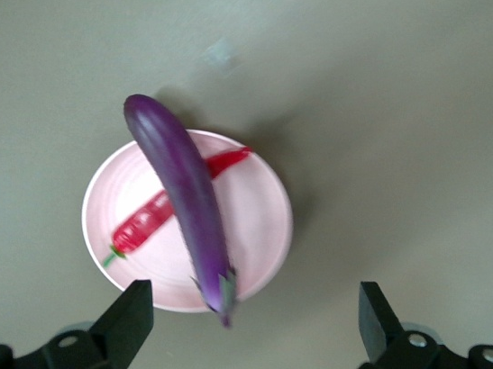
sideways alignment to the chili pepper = left 4.4 in
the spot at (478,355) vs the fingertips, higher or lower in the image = lower
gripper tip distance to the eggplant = 5.5 in
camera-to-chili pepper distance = 12.6 in
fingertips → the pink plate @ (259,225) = 7.7 in
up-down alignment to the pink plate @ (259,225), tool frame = down 1.0 in
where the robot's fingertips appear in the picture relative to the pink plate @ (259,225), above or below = below
